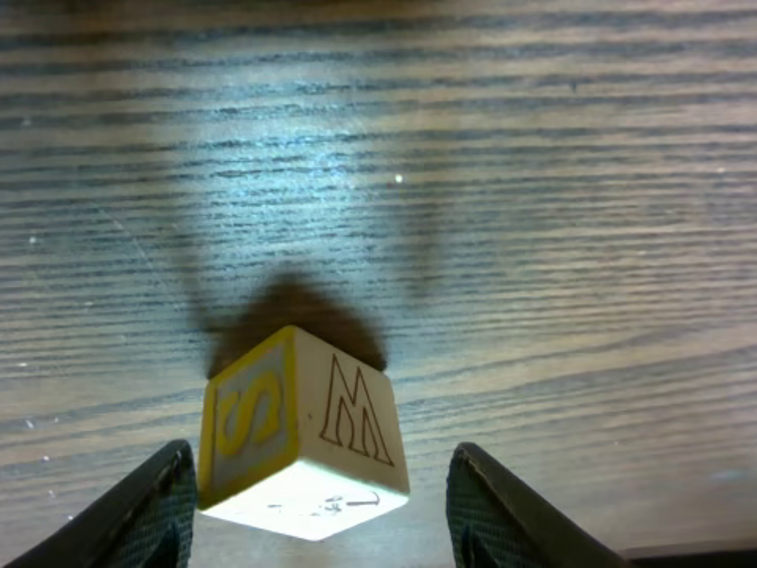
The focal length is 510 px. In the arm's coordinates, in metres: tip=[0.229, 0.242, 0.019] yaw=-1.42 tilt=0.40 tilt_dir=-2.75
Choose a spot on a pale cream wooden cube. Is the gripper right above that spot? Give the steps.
Pale cream wooden cube: at (300, 466)
Spot straight below the gripper: (317, 469)
Gap right in the image ≈ -0.003 m
Gap up in the image ≈ 0.011 m
Image right, in the arm's axes = (cos(yaw), sin(yaw)) = (cos(-1.42), sin(-1.42)) = (0.150, -0.989)
Image up, in the arm's axes = (-sin(yaw), cos(yaw)) = (0.989, 0.150)
Move = gap right × image right + gap up × image up = -0.003 × (0.150, -0.989) + 0.011 × (0.989, 0.150) = (0.010, 0.005) m
New position = tip + move = (0.229, 0.242) + (0.010, 0.005) = (0.239, 0.247) m
Length of the move = √(0.010² + 0.005²) = 0.011 m
Lined up (within 0.02 m)? 0.011 < 0.02, so yes
